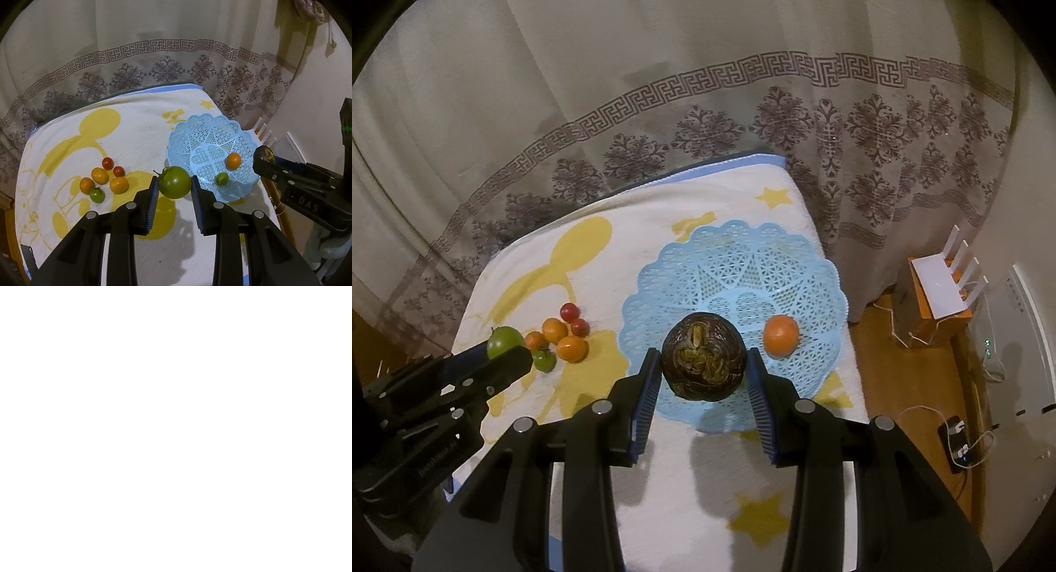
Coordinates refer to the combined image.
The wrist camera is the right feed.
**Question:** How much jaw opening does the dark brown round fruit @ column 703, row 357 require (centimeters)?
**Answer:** 3.8 centimeters

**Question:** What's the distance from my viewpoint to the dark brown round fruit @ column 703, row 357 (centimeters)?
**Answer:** 10.9 centimeters

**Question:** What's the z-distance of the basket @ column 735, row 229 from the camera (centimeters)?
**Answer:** 29.5 centimeters

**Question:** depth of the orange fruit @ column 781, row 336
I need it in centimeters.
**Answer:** 23.2 centimeters

